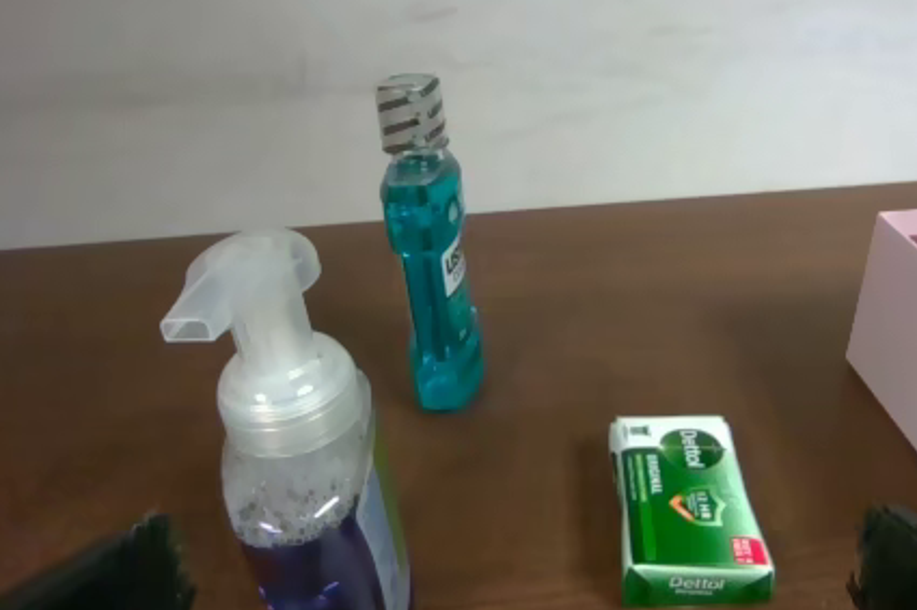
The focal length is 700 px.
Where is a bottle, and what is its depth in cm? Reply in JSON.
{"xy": [307, 483], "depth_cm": 19.2}
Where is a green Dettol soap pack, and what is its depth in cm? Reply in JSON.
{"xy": [695, 555], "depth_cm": 26.4}
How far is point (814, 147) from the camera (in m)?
0.61
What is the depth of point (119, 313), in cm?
51.2
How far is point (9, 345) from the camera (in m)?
0.48
